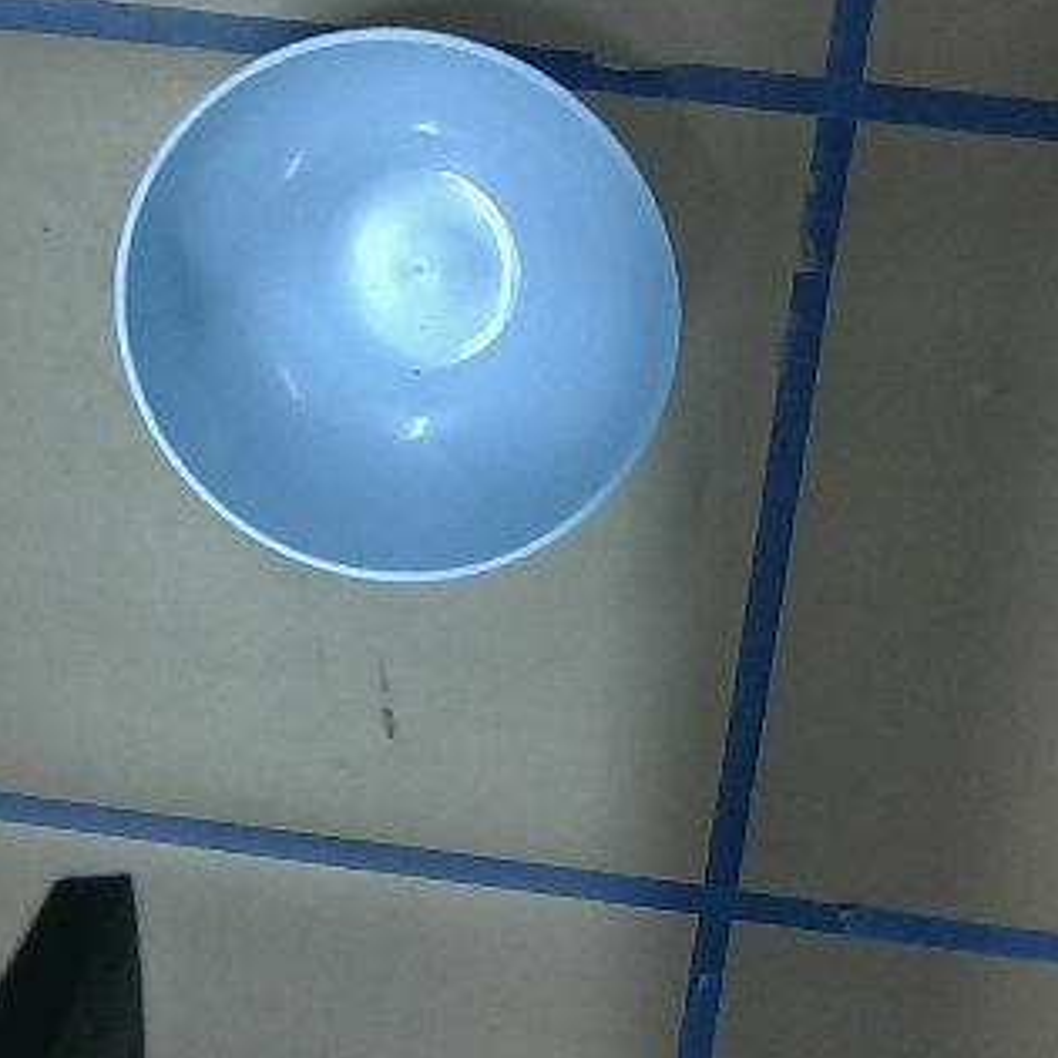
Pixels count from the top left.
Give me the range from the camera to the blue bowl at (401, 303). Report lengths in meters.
0.420
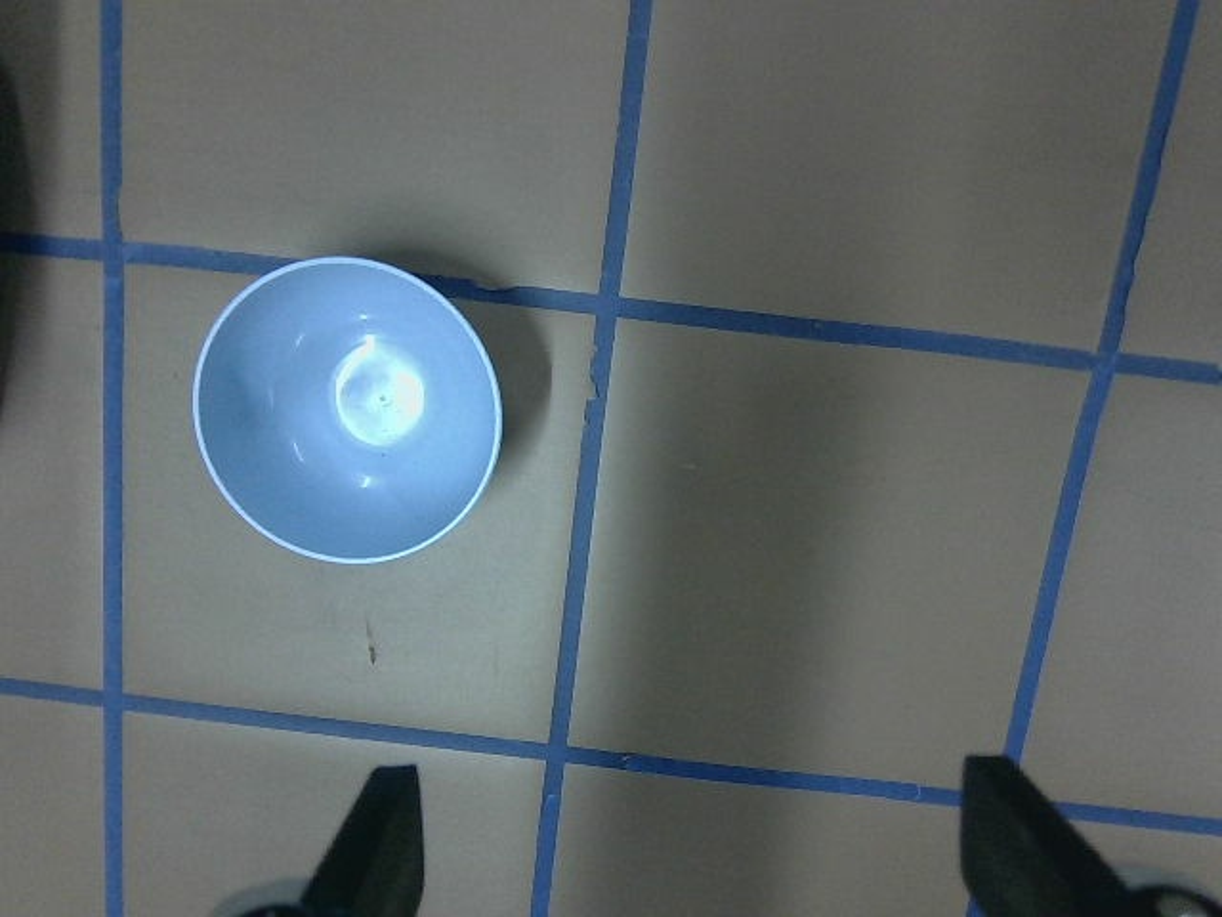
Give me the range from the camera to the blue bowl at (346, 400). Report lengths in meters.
0.431
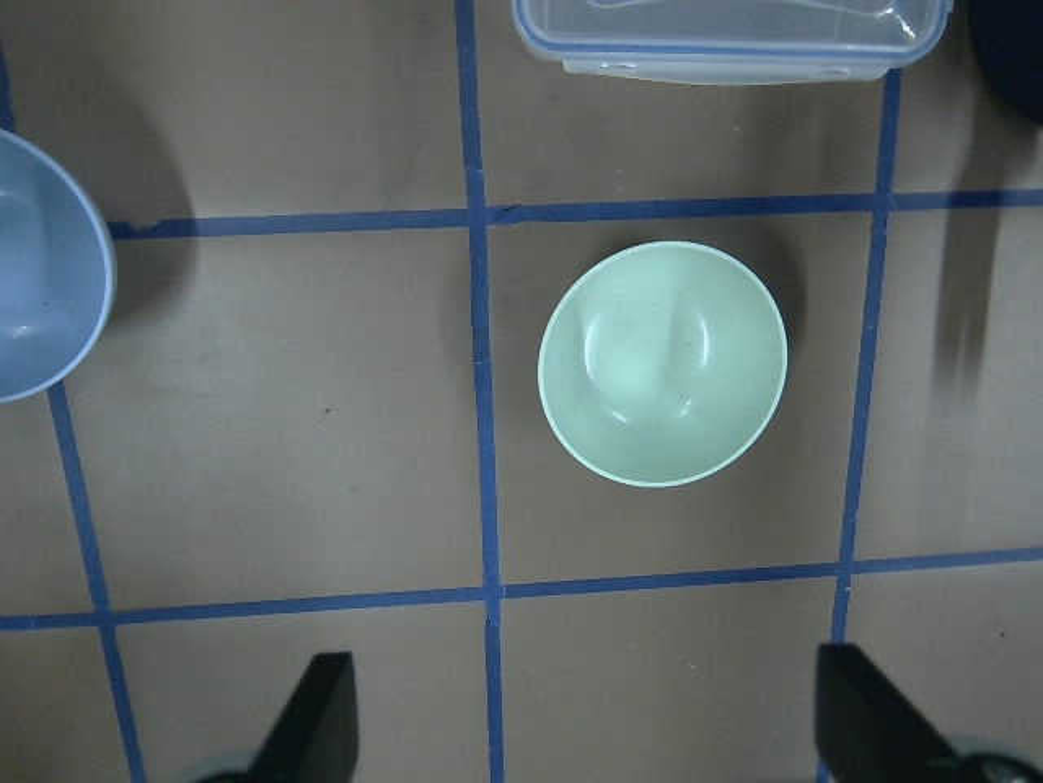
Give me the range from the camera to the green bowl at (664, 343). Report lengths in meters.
0.453
